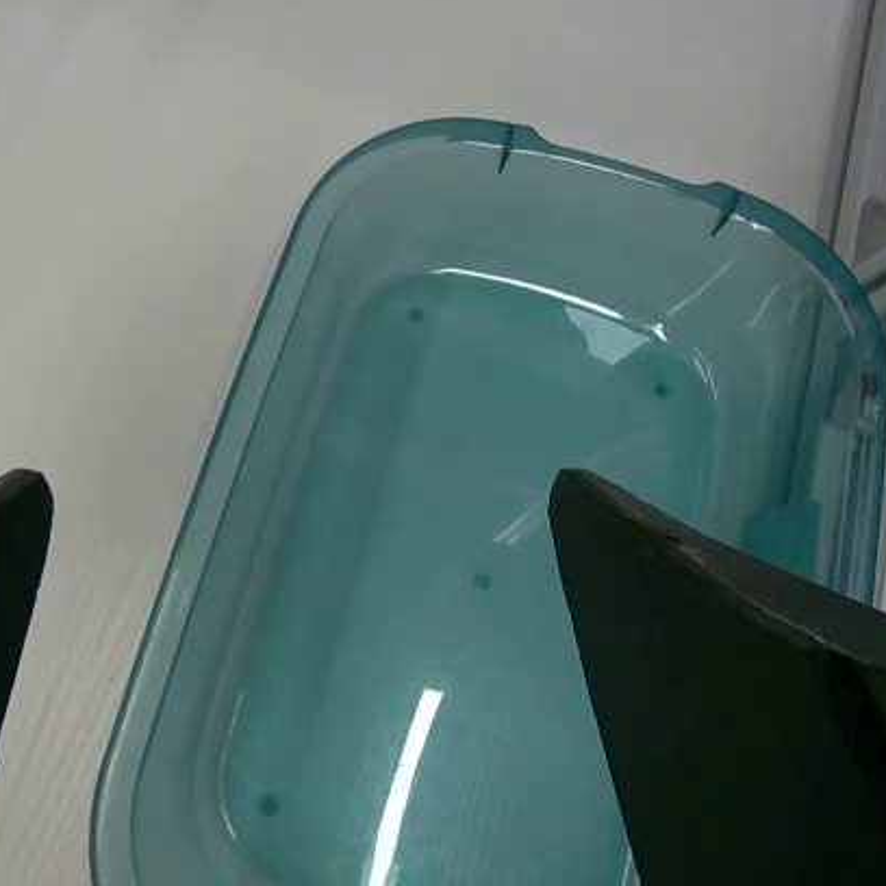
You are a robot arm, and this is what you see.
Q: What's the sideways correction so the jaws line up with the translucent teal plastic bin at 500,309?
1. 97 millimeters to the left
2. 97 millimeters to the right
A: 2.
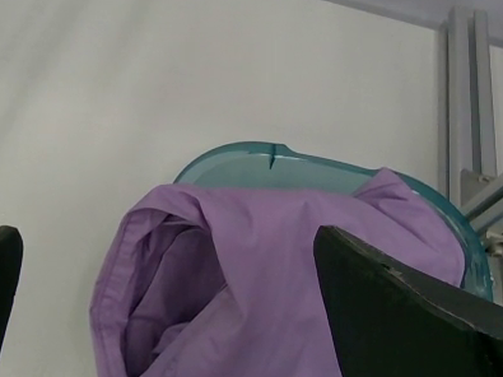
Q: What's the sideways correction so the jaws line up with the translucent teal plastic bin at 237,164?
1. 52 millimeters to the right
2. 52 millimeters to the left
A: 1.
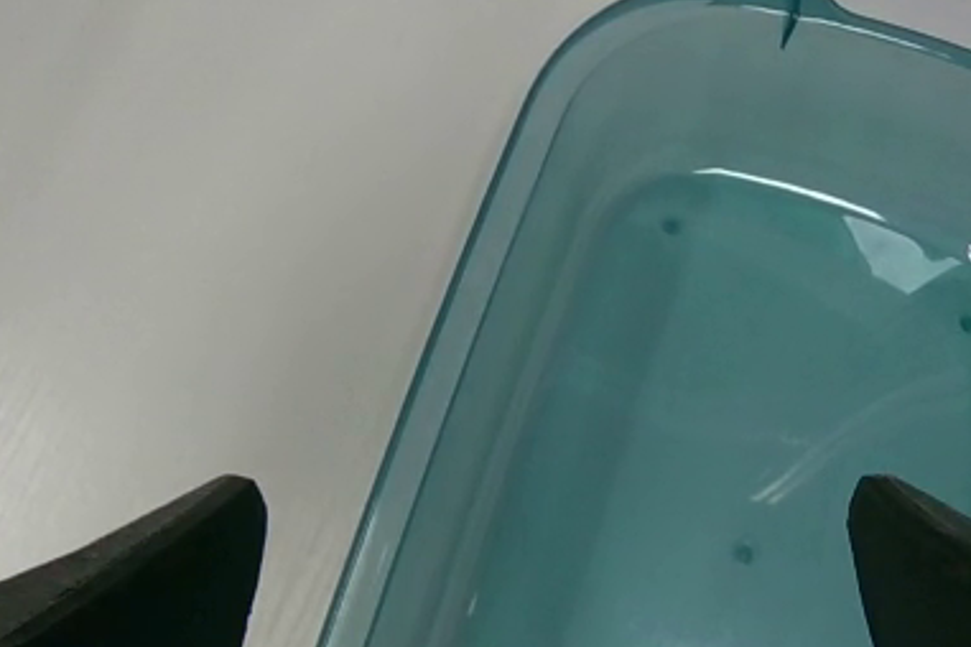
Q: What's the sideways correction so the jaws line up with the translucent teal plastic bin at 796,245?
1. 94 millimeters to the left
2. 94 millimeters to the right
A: 2.
